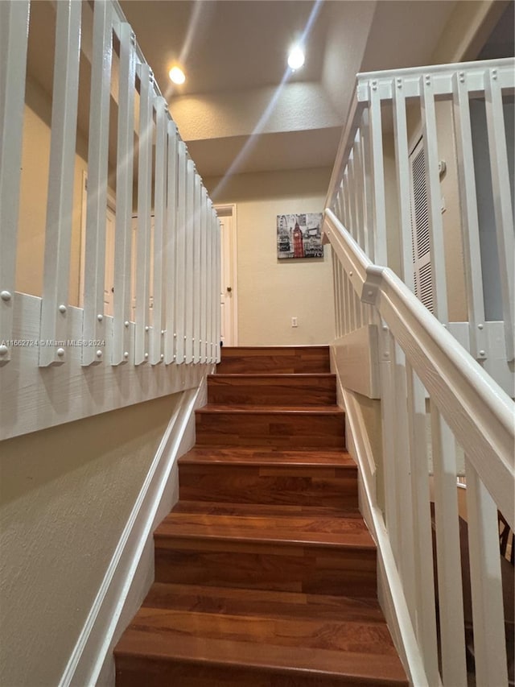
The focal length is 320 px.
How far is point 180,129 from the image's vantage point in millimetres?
3480

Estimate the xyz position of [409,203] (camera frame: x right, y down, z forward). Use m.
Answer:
(0.62, -0.57, 1.31)

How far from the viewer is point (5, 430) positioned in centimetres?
66

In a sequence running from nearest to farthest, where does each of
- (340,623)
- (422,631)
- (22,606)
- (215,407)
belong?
(22,606) < (422,631) < (340,623) < (215,407)

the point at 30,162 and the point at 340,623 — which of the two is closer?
the point at 340,623

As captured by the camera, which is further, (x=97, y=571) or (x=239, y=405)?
(x=239, y=405)

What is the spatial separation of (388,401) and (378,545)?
55 cm

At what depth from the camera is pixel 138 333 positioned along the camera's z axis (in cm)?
115

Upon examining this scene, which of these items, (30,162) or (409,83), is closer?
(409,83)

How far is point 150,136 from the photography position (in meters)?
1.25

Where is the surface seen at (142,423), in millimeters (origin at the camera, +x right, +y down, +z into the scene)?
(-464, 323, 1310)

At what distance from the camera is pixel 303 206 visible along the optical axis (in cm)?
396

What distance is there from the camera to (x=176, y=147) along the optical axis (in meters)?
1.55

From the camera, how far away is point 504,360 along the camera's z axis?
1216 mm

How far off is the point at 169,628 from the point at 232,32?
4.07m

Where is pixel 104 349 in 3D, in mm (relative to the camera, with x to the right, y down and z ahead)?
(-459, 17, 969)

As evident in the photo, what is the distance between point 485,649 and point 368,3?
3470 millimetres

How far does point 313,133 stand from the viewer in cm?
336

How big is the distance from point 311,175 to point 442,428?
153 inches

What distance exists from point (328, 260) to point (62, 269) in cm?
354

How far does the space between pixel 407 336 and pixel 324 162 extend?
12.2 feet

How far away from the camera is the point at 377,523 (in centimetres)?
122

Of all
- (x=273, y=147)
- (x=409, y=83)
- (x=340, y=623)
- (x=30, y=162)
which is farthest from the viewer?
(x=273, y=147)
